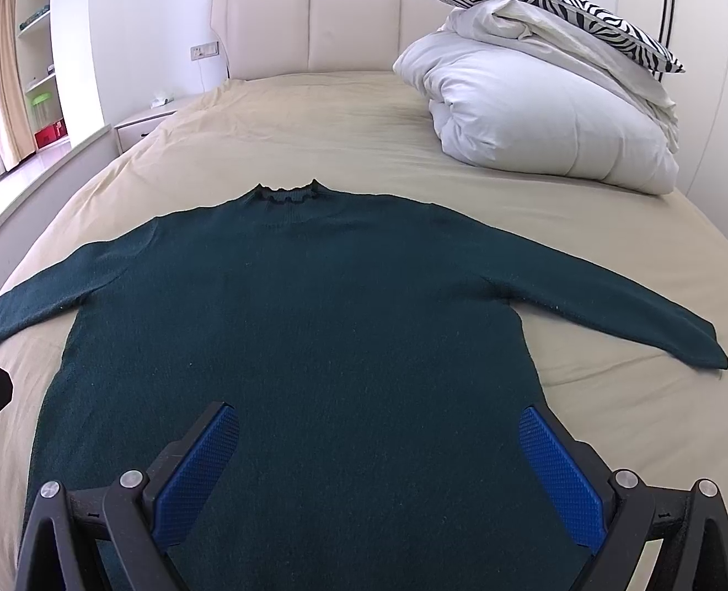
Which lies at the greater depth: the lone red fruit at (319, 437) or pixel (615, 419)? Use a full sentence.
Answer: I don't see a lone red fruit.
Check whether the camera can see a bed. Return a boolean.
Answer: true
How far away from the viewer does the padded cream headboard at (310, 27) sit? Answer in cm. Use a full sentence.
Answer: The image puts the padded cream headboard at (310, 27) at a depth of 126.8 cm.
